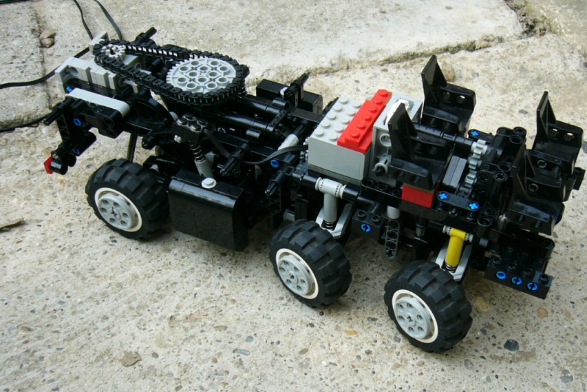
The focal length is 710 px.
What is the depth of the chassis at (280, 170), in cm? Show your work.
Edges: (57, 72), (557, 225)
Real size: about 30.0 cm
Apparent size = sqrt((557 - 57)^2 + (225 - 72)^2) = 523 px
Depth = focal length * real size / apparent size = 710 * 30.0 / 523 = 40.7 cm
